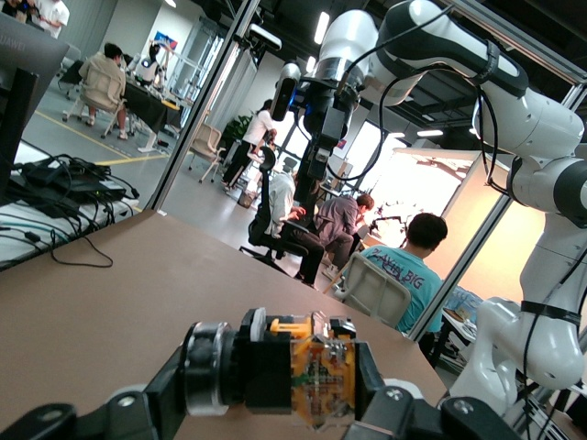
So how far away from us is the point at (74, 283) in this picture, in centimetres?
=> 75.4
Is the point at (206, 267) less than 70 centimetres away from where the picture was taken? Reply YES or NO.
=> NO
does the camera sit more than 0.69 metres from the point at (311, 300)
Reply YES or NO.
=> YES
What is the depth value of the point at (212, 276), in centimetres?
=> 112.4
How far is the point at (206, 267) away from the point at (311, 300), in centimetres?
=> 43.4
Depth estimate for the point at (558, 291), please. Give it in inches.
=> 26.2
